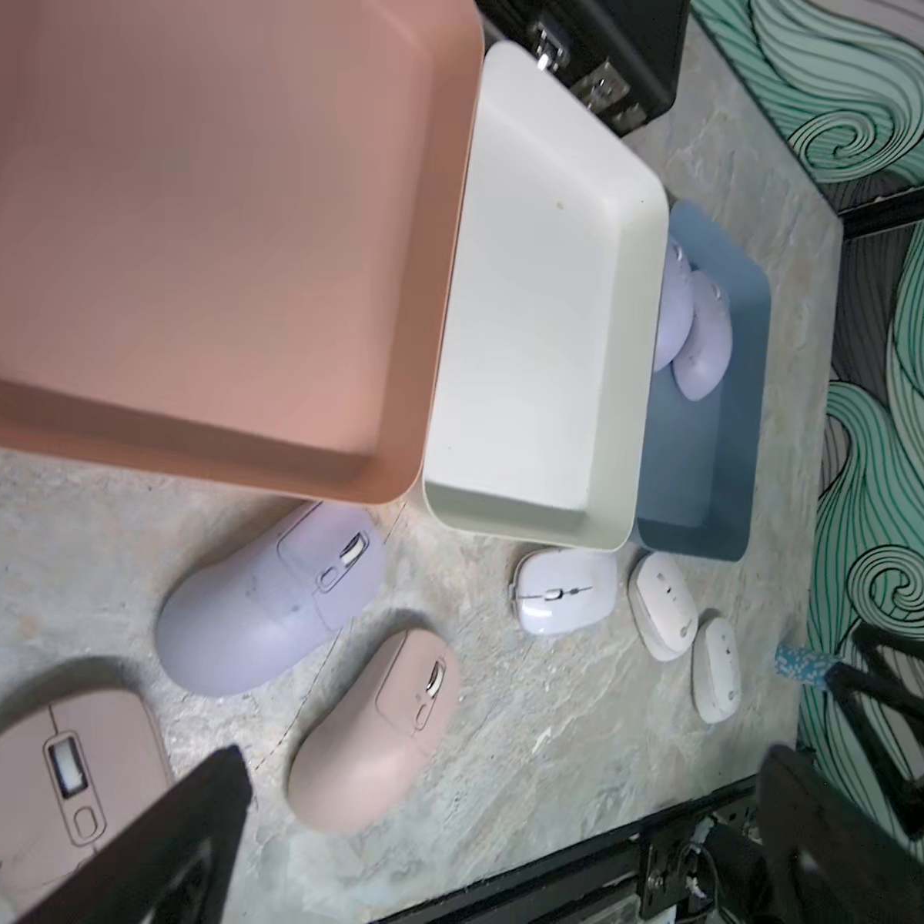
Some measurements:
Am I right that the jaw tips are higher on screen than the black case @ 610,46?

No.

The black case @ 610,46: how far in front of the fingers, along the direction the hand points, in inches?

13.8 inches.

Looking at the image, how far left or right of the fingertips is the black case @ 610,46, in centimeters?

Right 7.1 centimeters.

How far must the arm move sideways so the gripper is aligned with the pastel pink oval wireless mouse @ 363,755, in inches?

Left 2.8 inches.

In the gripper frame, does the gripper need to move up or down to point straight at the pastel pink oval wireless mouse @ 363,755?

Down.

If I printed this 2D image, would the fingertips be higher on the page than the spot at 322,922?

Yes.

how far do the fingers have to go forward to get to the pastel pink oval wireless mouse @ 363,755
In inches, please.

4.5 inches.

